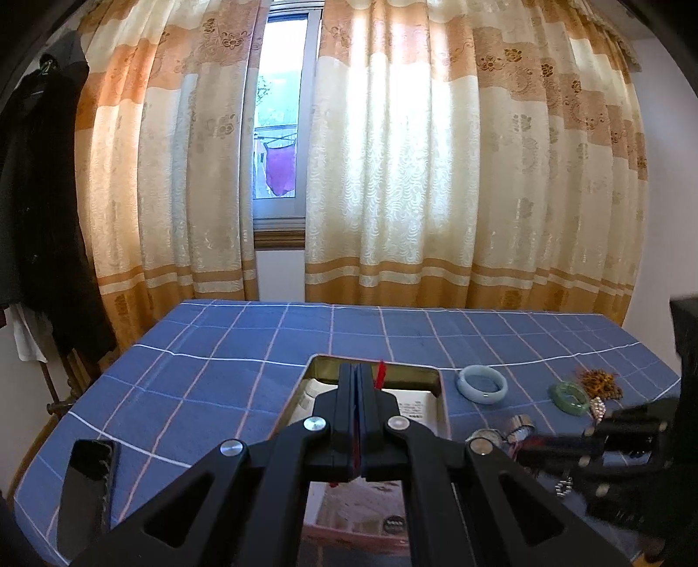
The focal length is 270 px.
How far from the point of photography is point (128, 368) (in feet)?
0.947

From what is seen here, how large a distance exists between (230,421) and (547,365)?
1.558ft

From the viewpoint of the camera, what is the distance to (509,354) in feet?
1.279

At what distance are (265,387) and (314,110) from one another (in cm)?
73.2

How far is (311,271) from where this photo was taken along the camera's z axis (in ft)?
2.673

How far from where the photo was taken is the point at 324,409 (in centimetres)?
8.8

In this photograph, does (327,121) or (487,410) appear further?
(327,121)

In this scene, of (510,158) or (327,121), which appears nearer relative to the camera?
(327,121)

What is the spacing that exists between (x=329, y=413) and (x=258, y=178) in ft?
3.347

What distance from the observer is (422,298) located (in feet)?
3.039

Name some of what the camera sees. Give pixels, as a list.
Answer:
- red cord necklace (381,374)

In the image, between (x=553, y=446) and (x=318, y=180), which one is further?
(x=318, y=180)

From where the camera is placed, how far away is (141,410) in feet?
0.755

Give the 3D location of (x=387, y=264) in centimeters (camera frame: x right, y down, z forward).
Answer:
(11.2, -11.3, 82.6)

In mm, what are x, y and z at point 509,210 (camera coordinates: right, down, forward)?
(554, -318, 787)

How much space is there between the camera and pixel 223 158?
622 mm

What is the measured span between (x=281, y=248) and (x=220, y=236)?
0.235m

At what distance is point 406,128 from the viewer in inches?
26.40
